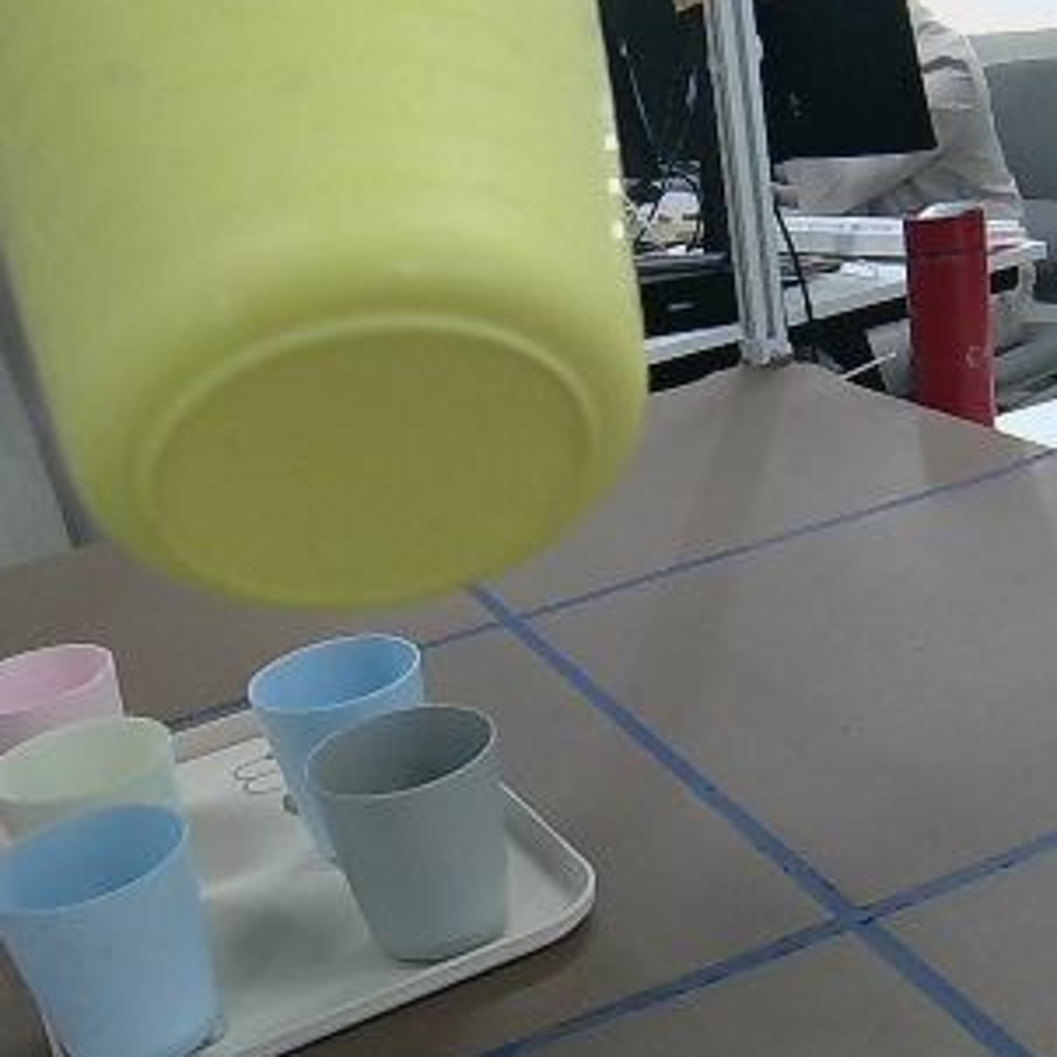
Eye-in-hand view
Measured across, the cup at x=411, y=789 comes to 68 millimeters.
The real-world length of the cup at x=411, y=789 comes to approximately 103 millimeters.
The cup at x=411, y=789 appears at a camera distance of 662 millimeters.
